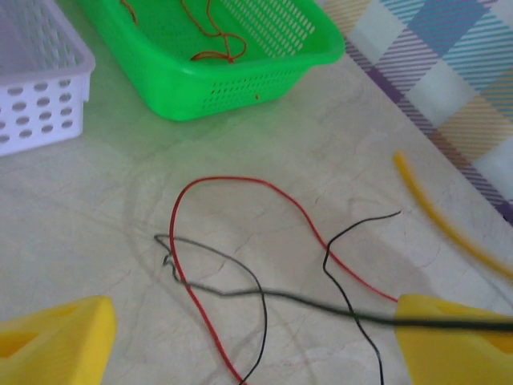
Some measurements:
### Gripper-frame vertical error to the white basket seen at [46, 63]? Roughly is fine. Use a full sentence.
The up/down move of the end effector in its own frame that lines it up with the white basket seen at [46, 63] is 2 inches up.

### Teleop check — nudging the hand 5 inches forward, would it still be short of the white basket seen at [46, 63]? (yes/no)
Yes

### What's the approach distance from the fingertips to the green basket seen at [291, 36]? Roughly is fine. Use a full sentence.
The approach depth from the fingertips to the green basket seen at [291, 36] is about 15 inches.

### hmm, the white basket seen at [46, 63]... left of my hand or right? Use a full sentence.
The lateral correction needed for the white basket seen at [46, 63] is to the left.

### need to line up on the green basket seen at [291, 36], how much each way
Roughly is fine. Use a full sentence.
For a straight-on approach to the green basket seen at [291, 36], shift the end effector 2 inches right and 3 inches up.

